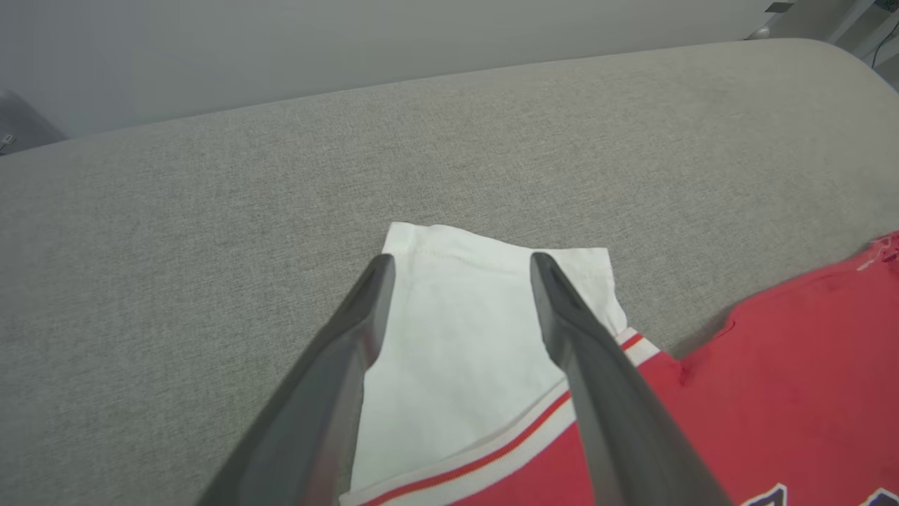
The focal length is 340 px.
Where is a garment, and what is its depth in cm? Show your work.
Position in the image: (463, 370)
Edge pixels: (454, 454), (482, 237)
Apparent span = sqrt((482 - 454)**2 + (454 - 237)**2) = 219 px
Physical span ~ 10.7 cm
Depth = focal length * physical span / apparent span = 340 * 10.7 / 219 = 16.6 cm
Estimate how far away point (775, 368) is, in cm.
18.8
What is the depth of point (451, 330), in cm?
17.2
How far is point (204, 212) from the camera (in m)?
0.186
